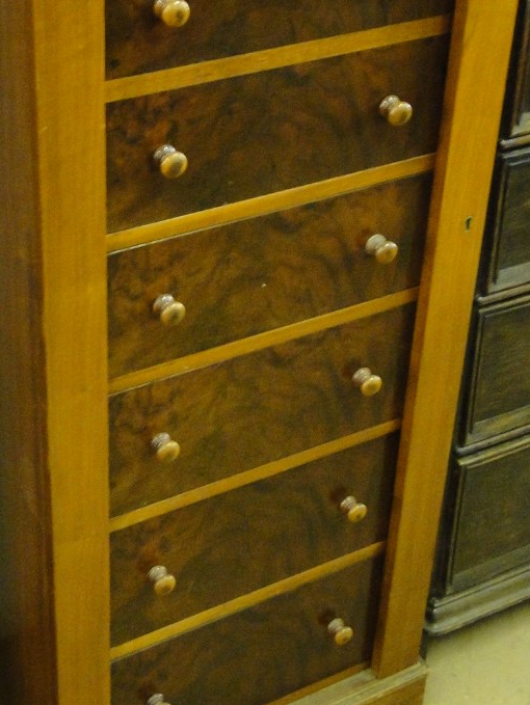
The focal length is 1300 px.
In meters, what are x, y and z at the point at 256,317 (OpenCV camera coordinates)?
(-0.01, -0.04, 1.40)

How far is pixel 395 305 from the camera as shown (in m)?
1.52

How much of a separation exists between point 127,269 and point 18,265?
11 cm

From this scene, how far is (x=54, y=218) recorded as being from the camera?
1.19 m

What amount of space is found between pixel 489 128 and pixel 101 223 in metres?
0.48

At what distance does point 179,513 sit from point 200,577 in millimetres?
113

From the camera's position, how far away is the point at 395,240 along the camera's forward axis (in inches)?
57.9

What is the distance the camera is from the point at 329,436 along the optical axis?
61.7 inches

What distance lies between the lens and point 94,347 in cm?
128

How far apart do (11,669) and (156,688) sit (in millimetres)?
192

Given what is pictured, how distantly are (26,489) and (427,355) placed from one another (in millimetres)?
497

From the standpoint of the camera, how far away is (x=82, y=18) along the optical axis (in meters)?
1.09

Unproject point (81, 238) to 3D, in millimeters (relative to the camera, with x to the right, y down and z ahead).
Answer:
(-173, -107, 1215)

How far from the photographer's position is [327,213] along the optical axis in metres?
1.39

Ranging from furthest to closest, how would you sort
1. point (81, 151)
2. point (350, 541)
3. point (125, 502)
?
point (350, 541)
point (125, 502)
point (81, 151)

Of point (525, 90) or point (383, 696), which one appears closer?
point (525, 90)

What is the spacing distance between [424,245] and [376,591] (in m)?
0.52

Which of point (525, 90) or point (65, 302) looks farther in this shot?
point (525, 90)

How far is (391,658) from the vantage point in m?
1.83

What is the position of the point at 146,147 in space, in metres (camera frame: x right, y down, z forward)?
(-0.11, -0.19, 1.22)

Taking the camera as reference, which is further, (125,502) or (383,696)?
(383,696)

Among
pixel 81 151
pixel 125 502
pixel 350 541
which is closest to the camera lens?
pixel 81 151

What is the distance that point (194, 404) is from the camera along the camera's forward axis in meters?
1.41
